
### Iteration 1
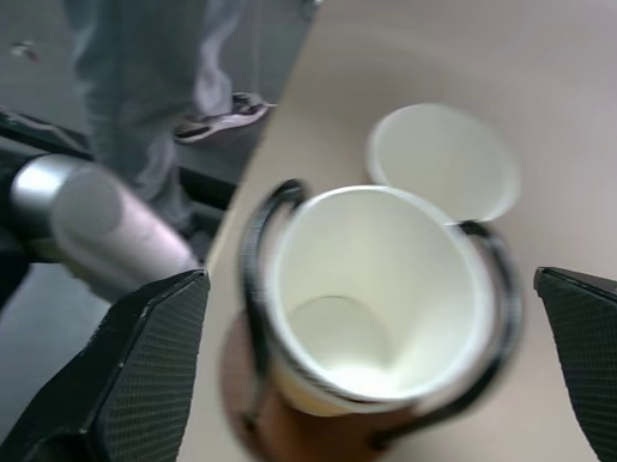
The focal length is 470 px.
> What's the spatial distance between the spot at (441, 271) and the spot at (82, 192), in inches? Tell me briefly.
~12.6 inches
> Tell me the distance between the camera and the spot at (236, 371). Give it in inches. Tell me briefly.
It's about 9.4 inches away.

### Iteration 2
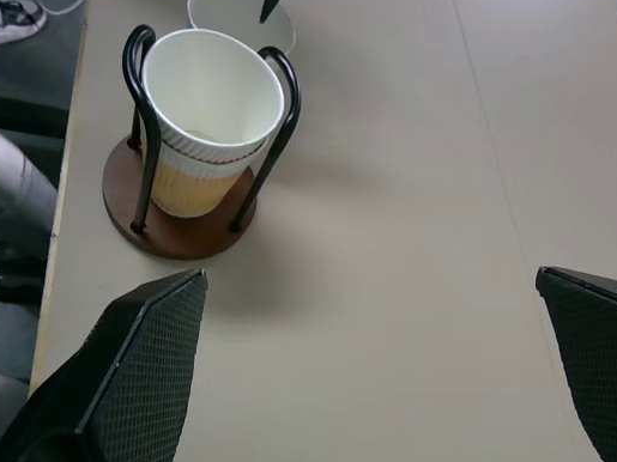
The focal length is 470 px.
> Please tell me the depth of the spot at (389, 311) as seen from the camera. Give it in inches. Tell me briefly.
Close to 14.7 inches.
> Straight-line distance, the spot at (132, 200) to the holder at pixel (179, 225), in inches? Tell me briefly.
The distance is about 1.3 inches.
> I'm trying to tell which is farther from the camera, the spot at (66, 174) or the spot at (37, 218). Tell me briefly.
Looks like the spot at (37, 218).

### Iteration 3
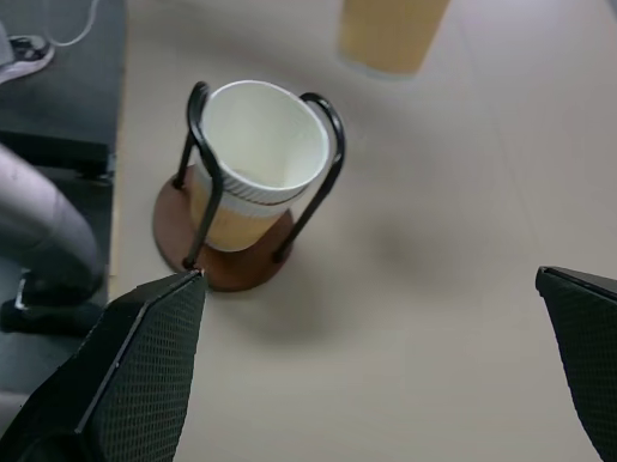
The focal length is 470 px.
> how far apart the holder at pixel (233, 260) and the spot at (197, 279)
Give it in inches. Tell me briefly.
Straight line: 9.7 inches.
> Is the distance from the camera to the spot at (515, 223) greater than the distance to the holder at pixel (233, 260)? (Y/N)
Y

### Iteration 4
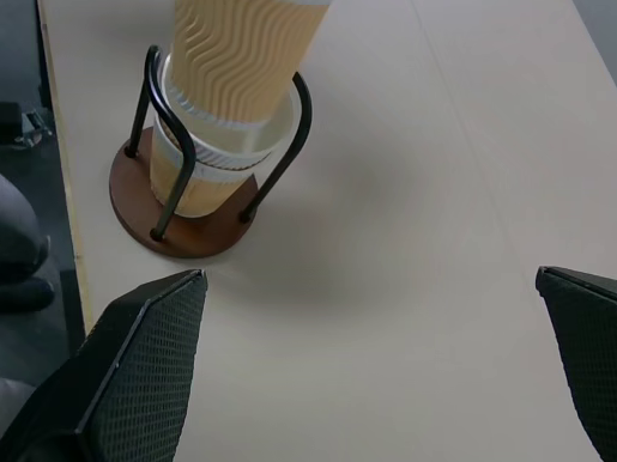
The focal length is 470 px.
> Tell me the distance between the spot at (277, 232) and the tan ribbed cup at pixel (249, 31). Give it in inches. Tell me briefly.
Best guess: 8.0 inches.
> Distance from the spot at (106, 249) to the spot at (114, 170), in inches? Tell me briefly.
Somewhere around 2.2 inches.
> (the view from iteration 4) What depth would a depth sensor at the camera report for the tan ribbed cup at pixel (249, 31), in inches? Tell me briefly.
Roughly 7.1 inches from the viewpoint.
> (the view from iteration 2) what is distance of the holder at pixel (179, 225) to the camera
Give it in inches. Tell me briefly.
Looks like 12.7 inches.
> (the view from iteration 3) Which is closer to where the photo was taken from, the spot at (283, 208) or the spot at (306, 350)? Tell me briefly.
Pretty sure it's the spot at (283, 208).
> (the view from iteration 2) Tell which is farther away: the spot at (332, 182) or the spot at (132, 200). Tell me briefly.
Farther: the spot at (332, 182)
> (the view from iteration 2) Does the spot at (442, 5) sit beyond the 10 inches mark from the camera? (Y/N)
Y
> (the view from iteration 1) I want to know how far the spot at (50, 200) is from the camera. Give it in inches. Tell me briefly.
14.8 inches or so.
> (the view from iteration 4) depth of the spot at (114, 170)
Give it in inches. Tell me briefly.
12.8 inches, roughly.
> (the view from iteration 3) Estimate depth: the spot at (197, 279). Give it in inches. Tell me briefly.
3.9 inches, roughly.
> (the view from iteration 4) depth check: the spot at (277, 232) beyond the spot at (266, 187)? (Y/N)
Y
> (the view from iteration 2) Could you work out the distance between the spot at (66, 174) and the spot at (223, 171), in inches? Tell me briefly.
Roughly 4.9 inches in a straight line.
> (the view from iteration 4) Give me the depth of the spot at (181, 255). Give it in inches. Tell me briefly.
Estimated at 12.8 inches.
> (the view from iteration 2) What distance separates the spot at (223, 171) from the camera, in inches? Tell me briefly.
Maybe 10.3 inches.
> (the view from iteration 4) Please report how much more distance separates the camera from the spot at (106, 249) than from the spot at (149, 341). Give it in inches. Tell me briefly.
9.4 inches more distance.
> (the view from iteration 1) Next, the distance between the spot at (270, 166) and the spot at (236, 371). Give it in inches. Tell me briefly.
Looks like 5.2 inches.
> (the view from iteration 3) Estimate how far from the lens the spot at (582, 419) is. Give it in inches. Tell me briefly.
Depth: 3.3 inches.
